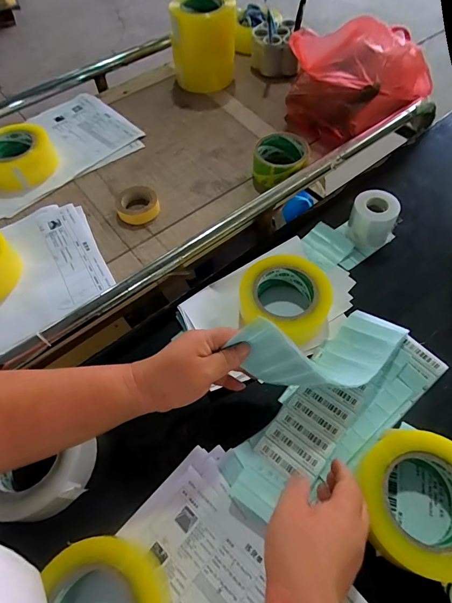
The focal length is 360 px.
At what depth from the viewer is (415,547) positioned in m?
0.342

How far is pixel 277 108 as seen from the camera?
29.81 inches

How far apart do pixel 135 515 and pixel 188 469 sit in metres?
0.075

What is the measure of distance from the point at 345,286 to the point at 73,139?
0.616 m

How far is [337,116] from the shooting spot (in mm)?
654

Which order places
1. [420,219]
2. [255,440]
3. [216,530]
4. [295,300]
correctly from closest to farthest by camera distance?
[216,530]
[255,440]
[295,300]
[420,219]

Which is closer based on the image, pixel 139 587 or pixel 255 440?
pixel 139 587

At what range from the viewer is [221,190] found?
25.27 inches

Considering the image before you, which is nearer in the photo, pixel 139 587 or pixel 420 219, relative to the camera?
pixel 139 587

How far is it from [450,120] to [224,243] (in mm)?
577

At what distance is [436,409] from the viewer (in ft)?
1.469

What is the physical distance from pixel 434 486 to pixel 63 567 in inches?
15.63

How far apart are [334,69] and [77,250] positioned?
533mm

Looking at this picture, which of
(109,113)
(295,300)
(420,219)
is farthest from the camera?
(109,113)

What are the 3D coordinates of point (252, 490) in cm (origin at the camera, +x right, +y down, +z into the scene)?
(3.0, 21.0, 39.9)

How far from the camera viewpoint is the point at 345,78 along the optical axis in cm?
64.5

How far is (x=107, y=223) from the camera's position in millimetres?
612

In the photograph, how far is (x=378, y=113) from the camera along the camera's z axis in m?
0.663

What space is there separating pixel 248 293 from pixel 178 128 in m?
0.448

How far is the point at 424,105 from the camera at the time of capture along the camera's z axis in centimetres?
68.0

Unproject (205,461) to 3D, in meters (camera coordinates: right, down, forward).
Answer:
(-0.025, 0.192, 0.432)

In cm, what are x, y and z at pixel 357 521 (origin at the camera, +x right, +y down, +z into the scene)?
(11.1, 18.7, 30.4)

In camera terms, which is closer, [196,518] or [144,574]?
[144,574]
